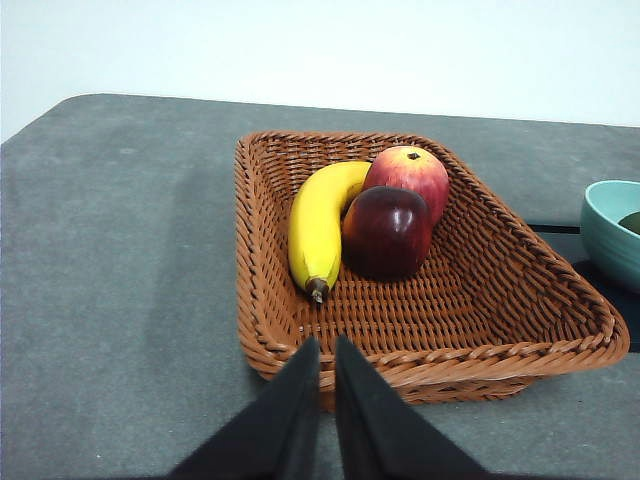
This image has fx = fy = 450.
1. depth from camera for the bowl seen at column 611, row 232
roughly 33.3 cm
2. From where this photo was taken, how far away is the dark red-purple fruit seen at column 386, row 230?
roughly 30.3 cm
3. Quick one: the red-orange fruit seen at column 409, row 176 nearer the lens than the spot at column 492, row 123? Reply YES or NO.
YES
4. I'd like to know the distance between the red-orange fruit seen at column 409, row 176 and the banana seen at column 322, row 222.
roughly 7.8 cm
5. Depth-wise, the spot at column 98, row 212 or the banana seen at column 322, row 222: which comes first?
the banana seen at column 322, row 222
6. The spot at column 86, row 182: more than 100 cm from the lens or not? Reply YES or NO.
NO
